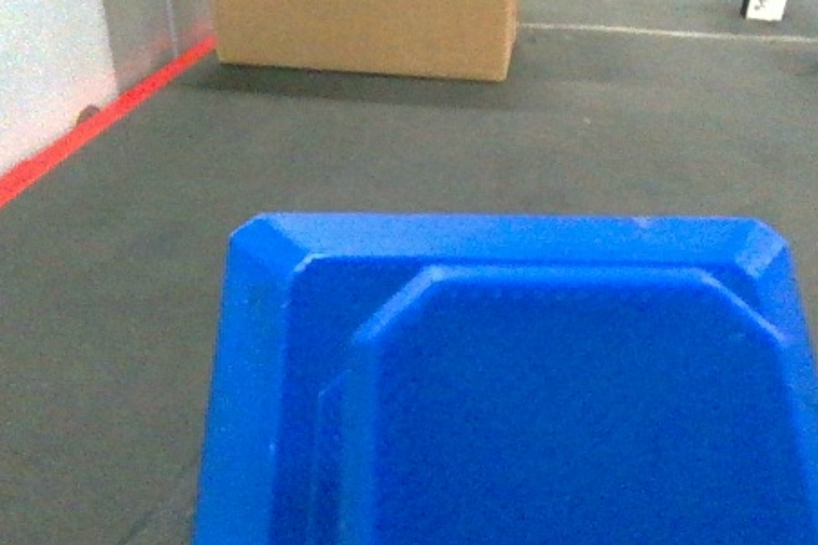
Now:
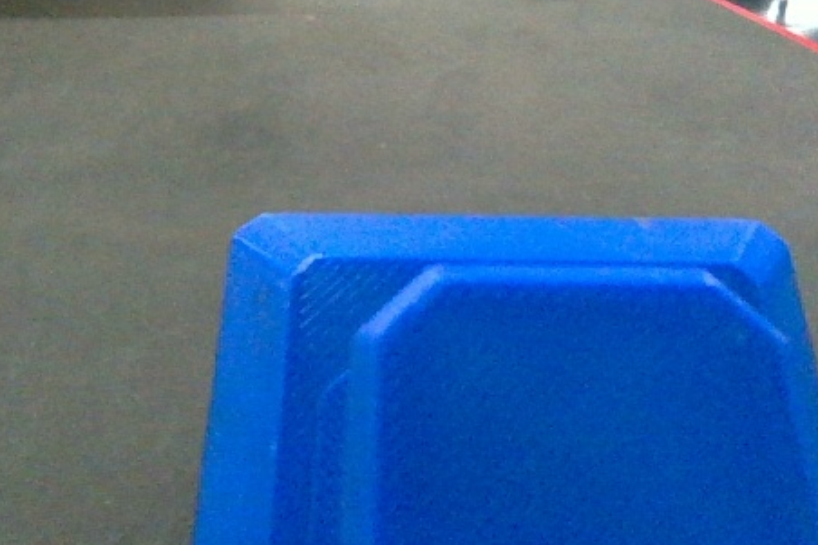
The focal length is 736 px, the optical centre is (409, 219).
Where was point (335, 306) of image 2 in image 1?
moved
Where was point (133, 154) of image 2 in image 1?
hidden
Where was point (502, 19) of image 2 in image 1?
[800, 137]
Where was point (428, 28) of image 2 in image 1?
[713, 143]
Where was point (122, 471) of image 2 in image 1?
out of view
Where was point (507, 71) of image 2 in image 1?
[808, 211]
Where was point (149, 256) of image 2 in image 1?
hidden
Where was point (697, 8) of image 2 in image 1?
out of view
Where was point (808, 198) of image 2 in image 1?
out of view
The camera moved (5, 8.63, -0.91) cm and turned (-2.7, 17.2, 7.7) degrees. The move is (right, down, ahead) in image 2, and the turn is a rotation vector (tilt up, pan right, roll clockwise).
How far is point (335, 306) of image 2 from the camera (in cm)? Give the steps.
Match in image 1: it moved, so can't triangulate
Depth ≈ 7.9 cm
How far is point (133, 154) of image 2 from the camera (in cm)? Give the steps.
Match in image 1: hidden, so can't triangulate
Depth ≈ 62.9 cm
